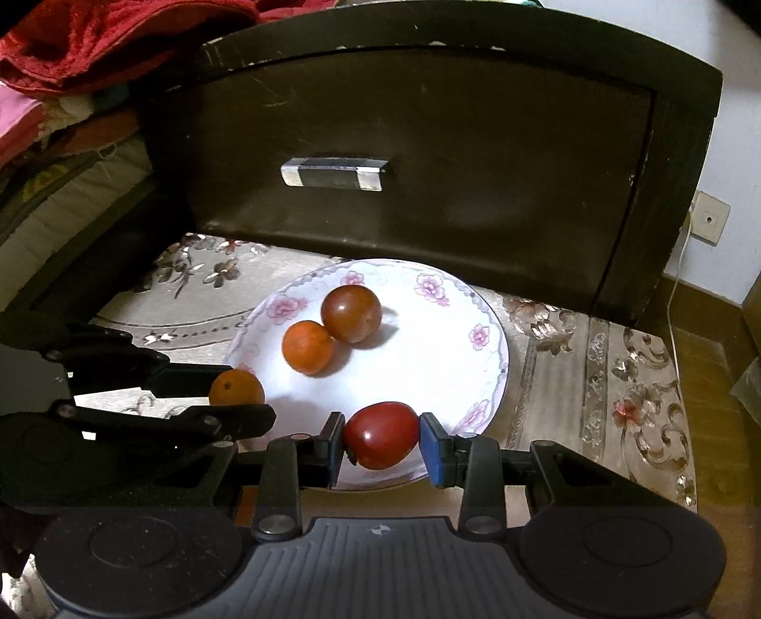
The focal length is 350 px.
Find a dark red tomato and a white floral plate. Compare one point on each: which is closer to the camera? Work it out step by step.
Dark red tomato: at (381, 433), depth ~ 12.8 cm
White floral plate: at (437, 355), depth ~ 23.6 cm
Comparison: 12.8 < 23.6
Closer to the camera: dark red tomato
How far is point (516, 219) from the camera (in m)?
0.24
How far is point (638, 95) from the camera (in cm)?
13.3
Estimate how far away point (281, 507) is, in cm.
6.1
